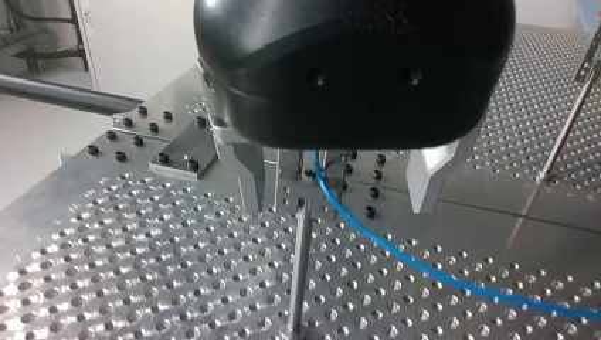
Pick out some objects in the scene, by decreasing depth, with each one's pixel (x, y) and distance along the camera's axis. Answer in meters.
- black pipe: [64, 95]; 0.580 m
- metal rod: [567, 123]; 0.414 m
- black bolt: [193, 165]; 0.401 m
- black bolt: [369, 211]; 0.372 m
- metal rod: [304, 233]; 0.223 m

